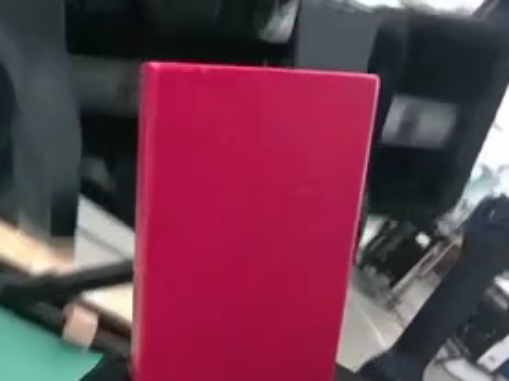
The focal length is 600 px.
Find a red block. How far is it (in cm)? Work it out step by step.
Location: (254, 150)
Edges: (136, 268), (347, 279)
Size in pixels = √((347 - 136)² + (279 - 268)²) = 211 px
Physical size ≈ 3.0 cm
Depth = focal length · physical size / size in pixels = 600 · 3.0 / 211 = 8.5 cm
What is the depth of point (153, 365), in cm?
8.9
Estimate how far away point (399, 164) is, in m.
0.174
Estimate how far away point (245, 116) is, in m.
0.076
